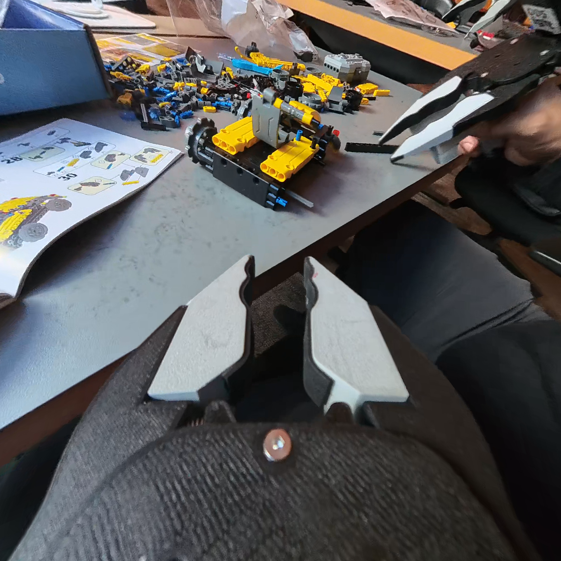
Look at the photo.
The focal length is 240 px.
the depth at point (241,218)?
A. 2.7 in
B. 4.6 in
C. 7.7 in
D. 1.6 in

C. 7.7 in

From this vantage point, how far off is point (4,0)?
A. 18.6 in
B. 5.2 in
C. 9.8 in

C. 9.8 in

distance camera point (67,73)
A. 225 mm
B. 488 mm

A. 225 mm

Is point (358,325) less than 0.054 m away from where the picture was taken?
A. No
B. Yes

A. No

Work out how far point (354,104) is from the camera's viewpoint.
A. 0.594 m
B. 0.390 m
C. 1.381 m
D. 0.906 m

B. 0.390 m

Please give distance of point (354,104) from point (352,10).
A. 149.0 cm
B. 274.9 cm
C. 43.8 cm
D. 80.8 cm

C. 43.8 cm

